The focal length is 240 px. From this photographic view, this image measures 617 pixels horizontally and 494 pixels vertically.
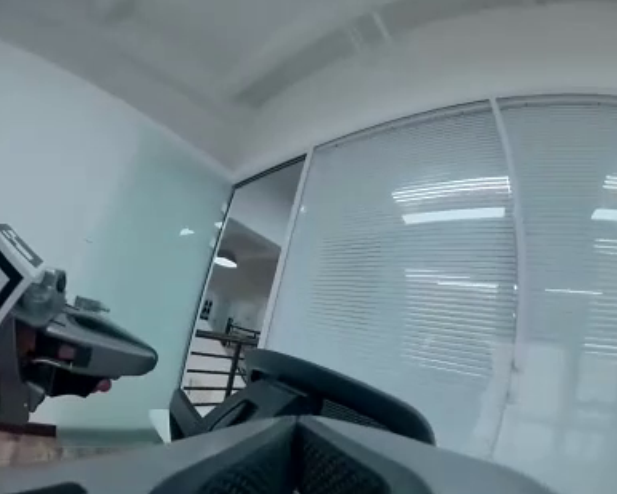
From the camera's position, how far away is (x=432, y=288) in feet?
2.701

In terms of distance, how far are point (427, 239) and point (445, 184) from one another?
0.259m

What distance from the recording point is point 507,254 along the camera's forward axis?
709 mm

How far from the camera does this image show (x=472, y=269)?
0.764 meters

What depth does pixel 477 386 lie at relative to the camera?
59.0cm

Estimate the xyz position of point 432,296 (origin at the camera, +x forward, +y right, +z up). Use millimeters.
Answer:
(811, 450, -164)

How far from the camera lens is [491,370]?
58.9 cm

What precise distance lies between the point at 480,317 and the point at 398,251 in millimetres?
399

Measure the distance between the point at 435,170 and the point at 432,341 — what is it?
724mm

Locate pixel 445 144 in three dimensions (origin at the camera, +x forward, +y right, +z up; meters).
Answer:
(1.037, 0.619, 0.488)

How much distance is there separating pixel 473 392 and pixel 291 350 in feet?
2.563

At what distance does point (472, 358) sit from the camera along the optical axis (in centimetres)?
63.8

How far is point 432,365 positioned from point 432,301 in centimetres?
22.6

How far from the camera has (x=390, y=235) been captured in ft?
3.342

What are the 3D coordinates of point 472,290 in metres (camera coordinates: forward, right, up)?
(0.736, 0.562, -0.124)

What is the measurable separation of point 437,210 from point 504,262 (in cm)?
33.2

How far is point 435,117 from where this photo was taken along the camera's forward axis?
1127 millimetres

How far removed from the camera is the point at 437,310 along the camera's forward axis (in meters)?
0.779
